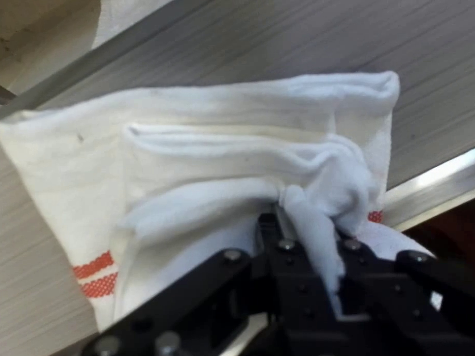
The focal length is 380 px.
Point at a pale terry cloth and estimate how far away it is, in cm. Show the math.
Pixel: (154, 166)
Endpoints: (45, 220), (387, 169)
Size in pixels = √((387 - 45)² + (220 - 169)²) = 346 px
Physical size ≈ 14.2 cm
Depth = focal length × physical size / size in pixels = 380 × 14.2 / 346 = 15.6 cm
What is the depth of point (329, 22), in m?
0.133
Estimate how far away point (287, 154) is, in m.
0.146
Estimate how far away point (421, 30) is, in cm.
13.9
